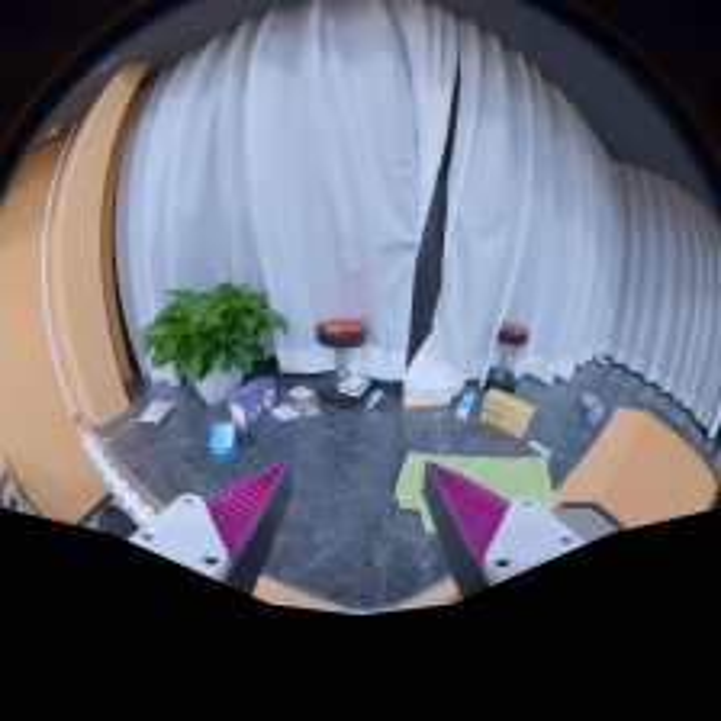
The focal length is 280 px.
Identify the one closer to the camera: pixel (481, 352) or the tan box at (506, 413). Answer: tan box at (506, 413)
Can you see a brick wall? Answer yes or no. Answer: no
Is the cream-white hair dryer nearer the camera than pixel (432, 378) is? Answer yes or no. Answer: not visible
Based on this photo, what's the distance between pixel (558, 407) and pixel (346, 326) (inches)? Leave out the unit. Answer: 35.4
Depth estimate for the green potted plant, please. Measure in inches. Leave out the unit. Answer: 27.4
